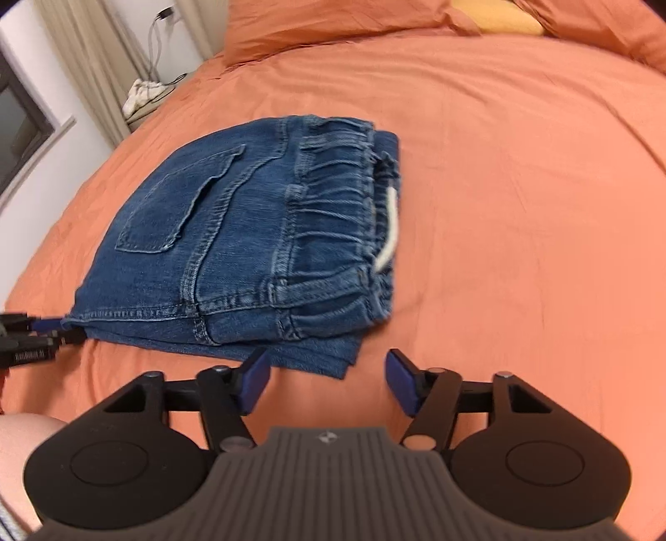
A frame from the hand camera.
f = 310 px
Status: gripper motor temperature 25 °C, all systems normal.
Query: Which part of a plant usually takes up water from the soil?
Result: The roots
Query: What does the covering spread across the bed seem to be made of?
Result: Some kind of woven fabric, perhaps cotton.
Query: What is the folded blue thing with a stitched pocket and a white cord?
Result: It is a folded denim garment with a gathered waistband.
Query: Estimate how far the spot at (325, 385) lies from the orange-sheeted bed at pixel (520, 207) in the physical scene. A rough figure will do.
Result: about 22 cm
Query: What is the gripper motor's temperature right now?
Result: 25 °C
Query: How far away from the viewer does the spot at (562, 241) sit? A rough figure will do.
Result: about 20 cm
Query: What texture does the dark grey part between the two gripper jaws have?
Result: It is covered in narrow parallel ridges.
Query: Of the orange-sheeted bed at pixel (520, 207) and the spot at (384, 125), is the latter farther from the camera?
Result: yes
